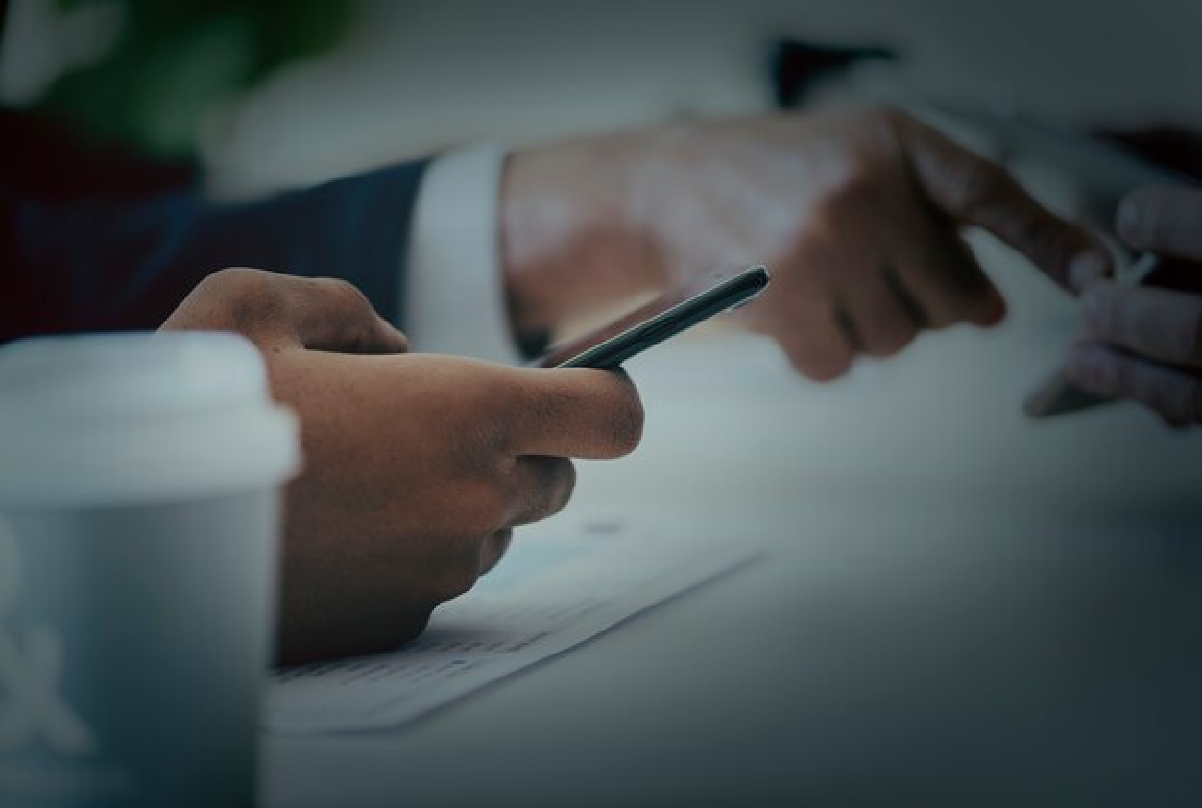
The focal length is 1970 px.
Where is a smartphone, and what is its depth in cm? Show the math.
Pixel: (659, 321)
Endpoints: (534, 365), (767, 273)
Size in pixels = sqrt((767 - 534)^2 + (365 - 273)^2) = 251 px
Physical size ≈ 8.5 cm
Distance = focal length * physical size / size in pixels = 1970 * 8.5 / 251 = 66.7 cm
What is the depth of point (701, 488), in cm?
82.6
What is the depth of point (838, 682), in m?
0.631
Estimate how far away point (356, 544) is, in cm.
62.3
